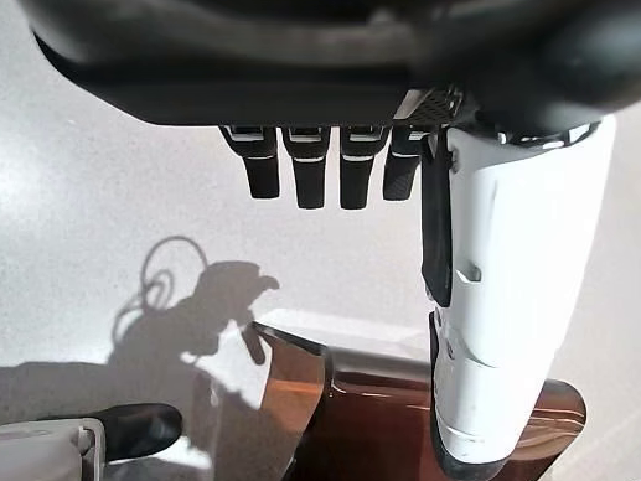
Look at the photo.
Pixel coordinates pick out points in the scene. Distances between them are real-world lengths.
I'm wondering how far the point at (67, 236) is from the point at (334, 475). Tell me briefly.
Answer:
Estimated: 49 cm.
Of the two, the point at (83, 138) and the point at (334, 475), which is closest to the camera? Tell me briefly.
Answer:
The point at (334, 475) is nearer the lens.
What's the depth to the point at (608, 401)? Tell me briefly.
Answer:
Close to 85 cm.
